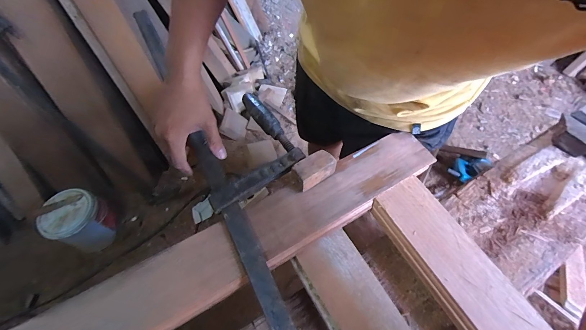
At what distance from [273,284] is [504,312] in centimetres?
32.3

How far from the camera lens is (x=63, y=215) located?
0.946 meters

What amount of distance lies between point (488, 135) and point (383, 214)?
1.342 metres

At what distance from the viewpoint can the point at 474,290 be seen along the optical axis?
0.392 metres

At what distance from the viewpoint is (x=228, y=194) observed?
42.2cm

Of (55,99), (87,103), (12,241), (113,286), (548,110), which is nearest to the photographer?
(113,286)

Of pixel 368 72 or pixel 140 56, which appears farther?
pixel 140 56

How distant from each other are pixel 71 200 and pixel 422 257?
1138 millimetres

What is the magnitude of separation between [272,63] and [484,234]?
139.8 centimetres

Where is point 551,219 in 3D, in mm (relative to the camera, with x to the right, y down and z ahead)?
(483, 102, 510)

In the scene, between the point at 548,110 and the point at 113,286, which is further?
the point at 548,110

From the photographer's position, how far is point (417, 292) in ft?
1.437

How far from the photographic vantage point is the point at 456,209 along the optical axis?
0.516 m

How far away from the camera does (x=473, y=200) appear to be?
52.8 cm

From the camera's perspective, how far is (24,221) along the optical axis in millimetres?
1171

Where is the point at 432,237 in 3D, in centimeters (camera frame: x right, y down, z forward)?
(21.6, 11.3, 42.5)

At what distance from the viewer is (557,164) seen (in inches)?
22.11

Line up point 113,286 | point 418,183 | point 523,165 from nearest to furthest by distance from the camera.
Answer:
point 113,286, point 418,183, point 523,165

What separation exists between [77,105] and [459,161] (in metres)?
1.545

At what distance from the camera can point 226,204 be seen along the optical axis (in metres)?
0.415

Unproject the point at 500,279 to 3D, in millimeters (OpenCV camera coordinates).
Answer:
(306, 169, 403)

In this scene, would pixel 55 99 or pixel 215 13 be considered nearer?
pixel 215 13

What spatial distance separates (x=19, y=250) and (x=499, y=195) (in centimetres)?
163.3
